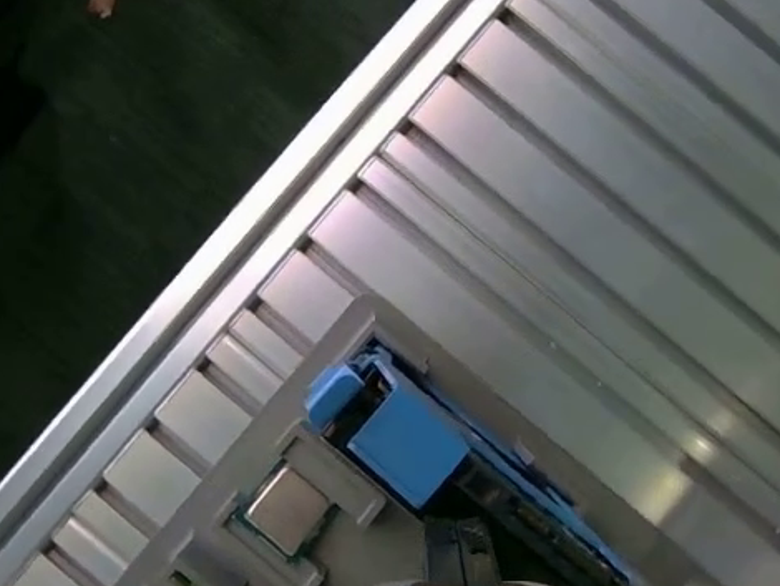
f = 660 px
Which would the camera see as farther away: the small square chip or the disk? Tell me briefly.
The small square chip is further.
How wide must the gripper open to fit around the small square chip? I need it in metres. Tell me briefly.
About 0.033 m.
how far the small square chip located at [282, 510] from the disk located at [407, 447]
I need it in metres. Tell me briefly.
~0.163 m
